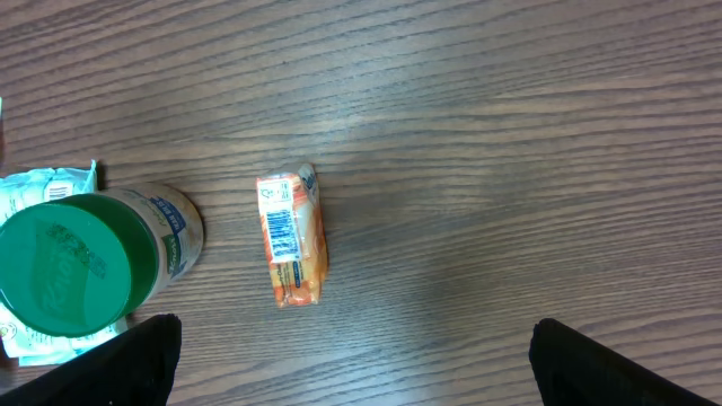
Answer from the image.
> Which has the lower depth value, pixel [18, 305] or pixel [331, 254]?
Pixel [18, 305] is closer to the camera.
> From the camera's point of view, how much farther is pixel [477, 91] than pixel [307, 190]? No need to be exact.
Just about 0.03 m.
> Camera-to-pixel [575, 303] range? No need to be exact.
Close to 0.25 m.
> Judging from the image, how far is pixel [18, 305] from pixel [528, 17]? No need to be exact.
My estimate is 0.32 m.
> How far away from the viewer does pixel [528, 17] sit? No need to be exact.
It's roughly 0.23 m from the lens.
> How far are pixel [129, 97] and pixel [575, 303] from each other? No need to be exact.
approx 0.33 m
